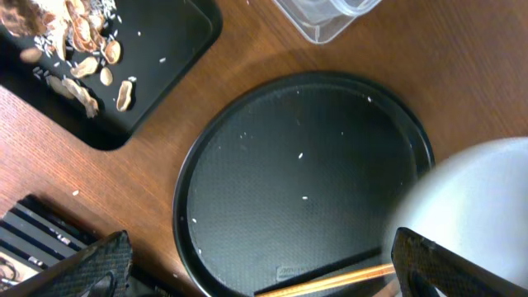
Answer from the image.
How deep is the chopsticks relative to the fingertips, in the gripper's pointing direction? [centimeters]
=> 20.7
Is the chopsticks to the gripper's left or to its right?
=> right
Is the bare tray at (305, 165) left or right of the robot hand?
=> right
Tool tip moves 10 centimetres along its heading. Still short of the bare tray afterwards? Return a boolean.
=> true
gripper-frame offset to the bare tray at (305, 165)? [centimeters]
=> 5.4 right, 10.3 down and 24.0 forward
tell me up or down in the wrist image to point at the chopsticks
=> down
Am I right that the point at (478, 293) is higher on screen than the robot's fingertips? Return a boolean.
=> false
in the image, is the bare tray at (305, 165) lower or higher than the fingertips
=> higher
